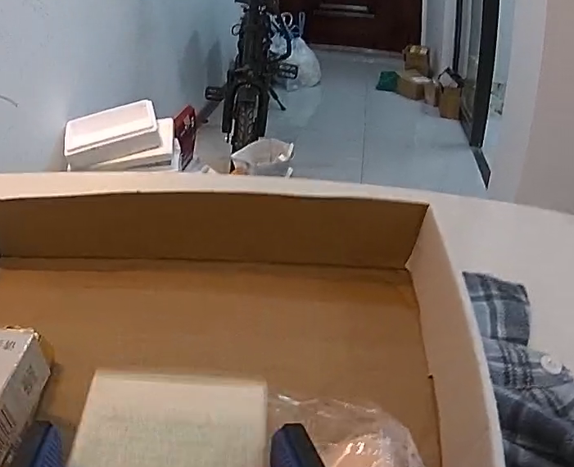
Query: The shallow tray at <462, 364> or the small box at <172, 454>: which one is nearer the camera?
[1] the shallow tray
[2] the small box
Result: [2]
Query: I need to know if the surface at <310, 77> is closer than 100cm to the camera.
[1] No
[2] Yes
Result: [1]
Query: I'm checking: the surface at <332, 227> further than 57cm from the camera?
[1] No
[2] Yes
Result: [1]
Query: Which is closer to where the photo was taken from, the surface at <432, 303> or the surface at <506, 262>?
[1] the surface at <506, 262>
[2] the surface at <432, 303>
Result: [2]
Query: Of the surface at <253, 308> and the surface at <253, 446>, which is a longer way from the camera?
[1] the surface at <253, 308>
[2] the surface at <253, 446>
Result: [1]
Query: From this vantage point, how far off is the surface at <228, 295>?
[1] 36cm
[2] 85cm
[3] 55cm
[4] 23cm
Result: [4]
